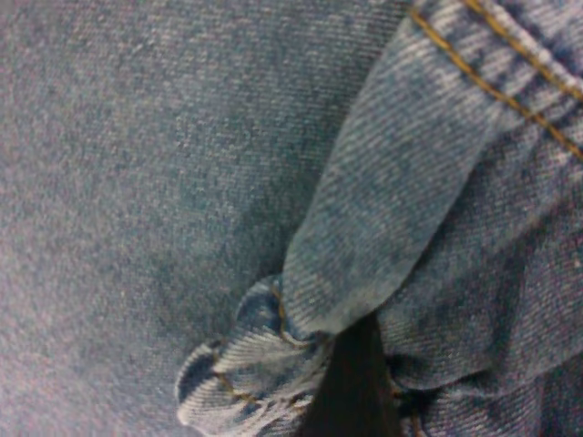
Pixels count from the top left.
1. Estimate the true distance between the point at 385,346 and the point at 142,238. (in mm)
Best guess: 56 mm.
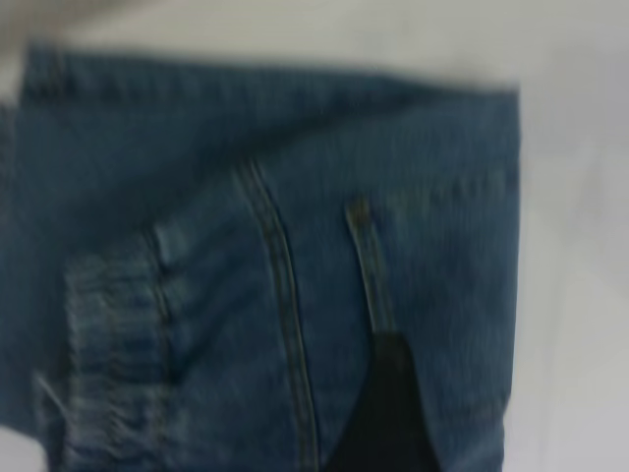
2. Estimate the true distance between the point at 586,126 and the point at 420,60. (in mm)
Best guess: 96 mm.
